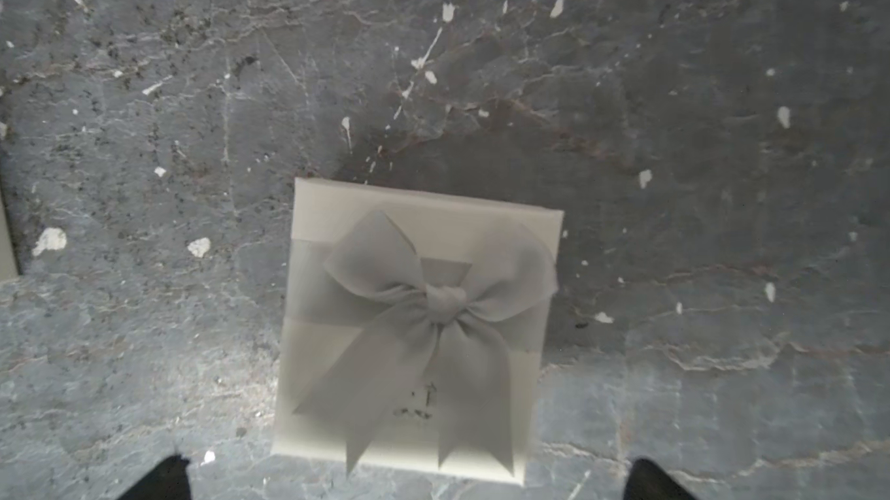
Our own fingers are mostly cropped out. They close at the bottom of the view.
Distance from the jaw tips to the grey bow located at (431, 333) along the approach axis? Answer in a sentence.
For the fingertips to be even with the grey bow located at (431, 333), the arm must advance 0.031 meters.

